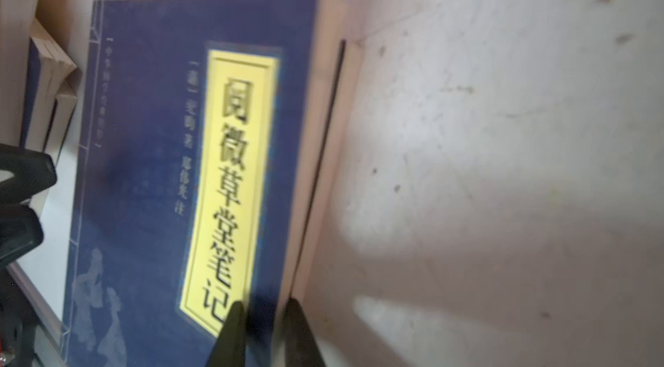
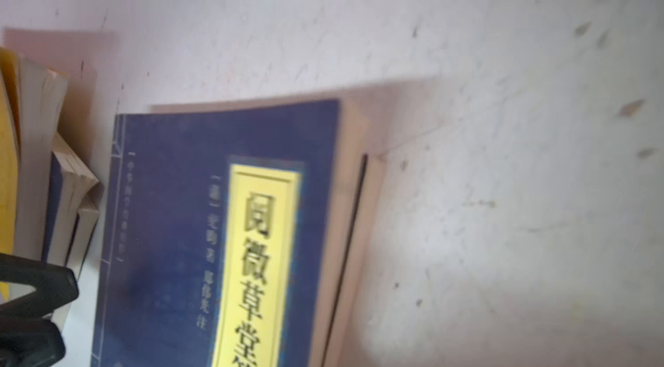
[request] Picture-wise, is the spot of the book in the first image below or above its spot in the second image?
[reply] above
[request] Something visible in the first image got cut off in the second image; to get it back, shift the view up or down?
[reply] down
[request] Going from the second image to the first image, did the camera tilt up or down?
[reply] down
